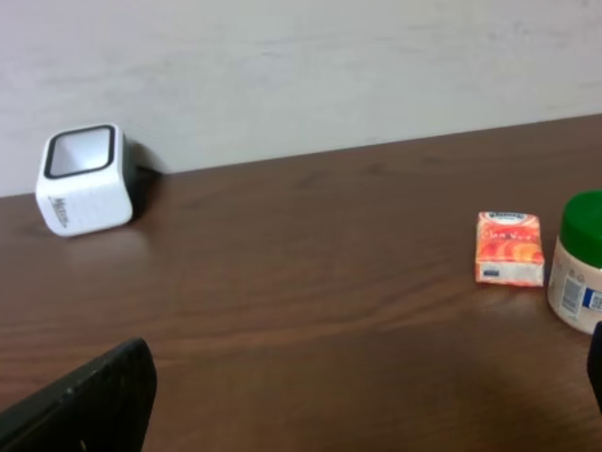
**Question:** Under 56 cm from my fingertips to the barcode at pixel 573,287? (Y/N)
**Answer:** Y

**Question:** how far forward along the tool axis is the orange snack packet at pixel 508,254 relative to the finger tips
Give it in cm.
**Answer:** approx. 22.5 cm

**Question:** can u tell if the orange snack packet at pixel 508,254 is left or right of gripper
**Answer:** right

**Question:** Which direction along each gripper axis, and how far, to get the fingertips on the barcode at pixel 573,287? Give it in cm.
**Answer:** right by 14.3 cm, then down by 9.8 cm, then forward by 17.3 cm

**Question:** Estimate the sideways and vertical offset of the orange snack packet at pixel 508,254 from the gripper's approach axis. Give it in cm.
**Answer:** right by 11.4 cm, then down by 10.2 cm

